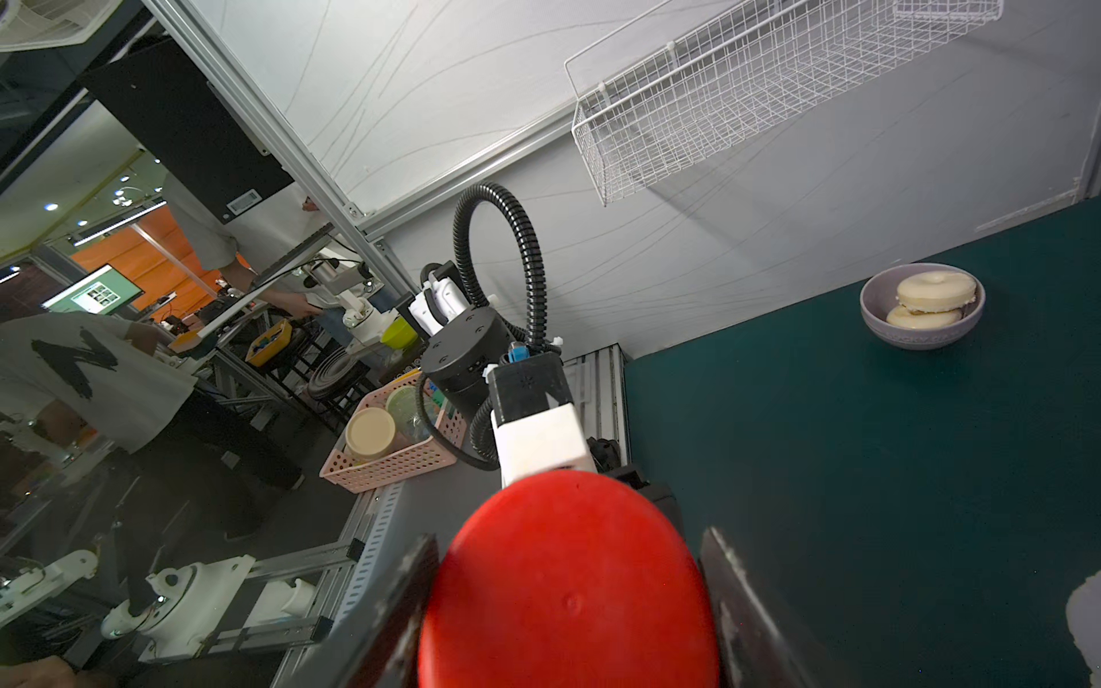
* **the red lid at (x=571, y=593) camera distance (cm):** 8.4
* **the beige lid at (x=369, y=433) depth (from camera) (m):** 0.719
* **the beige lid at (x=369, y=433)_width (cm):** 8.8
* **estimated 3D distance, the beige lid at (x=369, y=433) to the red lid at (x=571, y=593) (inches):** 29.2
